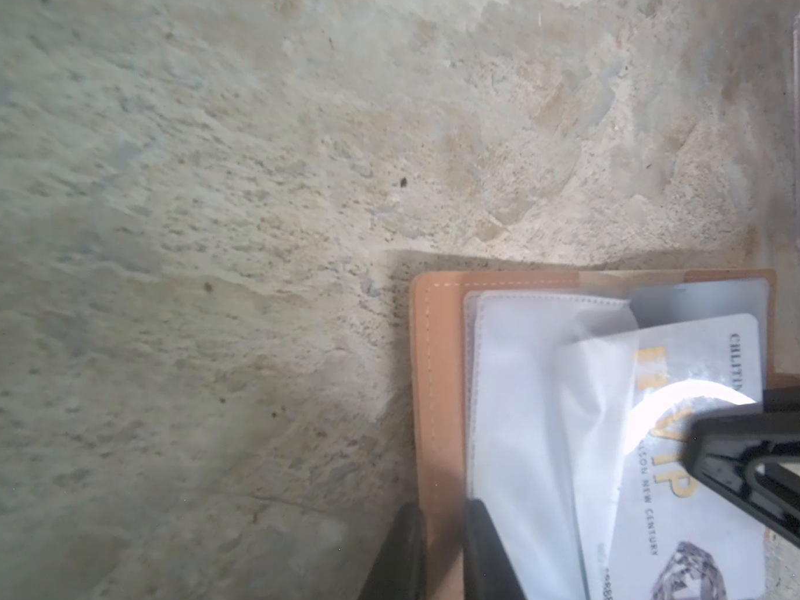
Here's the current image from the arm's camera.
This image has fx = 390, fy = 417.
For an observer opposite the camera and looking at it, does the whitish card at (686, 531) appear to the left of the sleeve at (523, 411)? Answer: Yes.
Cropping in from just one edge, from which edge, top or bottom, would the whitish card at (686, 531) survive longer than the sleeve at (523, 411)? Answer: Top.
Of the whitish card at (686, 531) or the sleeve at (523, 411), which one would someone be wrong to call the one on the right in this photo? Answer: The sleeve.
